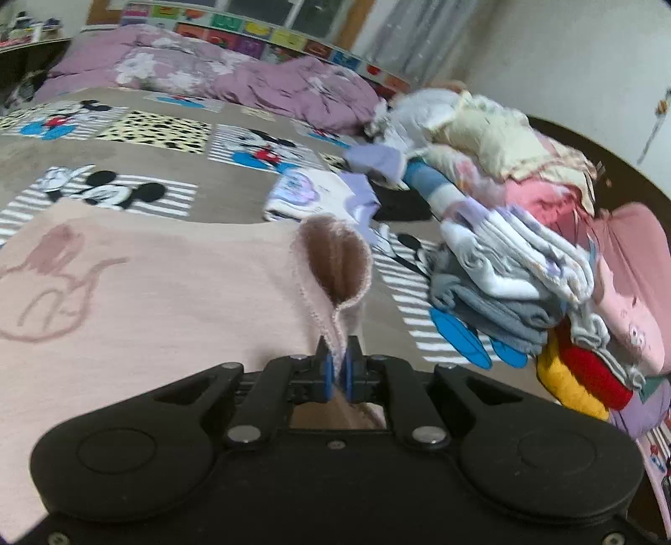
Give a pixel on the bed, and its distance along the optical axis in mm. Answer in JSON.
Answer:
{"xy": [235, 188], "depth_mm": 521}

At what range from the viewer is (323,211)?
51.1cm

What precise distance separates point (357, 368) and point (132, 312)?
0.759 feet

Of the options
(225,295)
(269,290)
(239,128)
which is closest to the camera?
(225,295)

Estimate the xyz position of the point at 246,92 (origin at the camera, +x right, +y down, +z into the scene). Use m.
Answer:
(-0.378, -0.747, 1.129)

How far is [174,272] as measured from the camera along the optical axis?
0.293 meters

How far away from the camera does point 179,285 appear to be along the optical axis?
28.3 centimetres

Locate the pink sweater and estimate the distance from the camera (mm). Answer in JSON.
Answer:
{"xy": [139, 289], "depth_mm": 257}

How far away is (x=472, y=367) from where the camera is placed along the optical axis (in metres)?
0.385

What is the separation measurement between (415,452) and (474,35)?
7.346 feet

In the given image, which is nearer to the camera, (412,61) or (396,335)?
(396,335)

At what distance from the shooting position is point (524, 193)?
630mm

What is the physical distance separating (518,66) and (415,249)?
5.018 ft

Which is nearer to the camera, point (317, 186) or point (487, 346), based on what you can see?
point (487, 346)

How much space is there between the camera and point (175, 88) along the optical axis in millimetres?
971

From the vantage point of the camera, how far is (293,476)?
0.049 metres

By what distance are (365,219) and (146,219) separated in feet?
1.305

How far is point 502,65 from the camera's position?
52.83 inches

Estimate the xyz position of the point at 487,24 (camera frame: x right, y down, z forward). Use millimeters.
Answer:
(982, -1593, 1383)
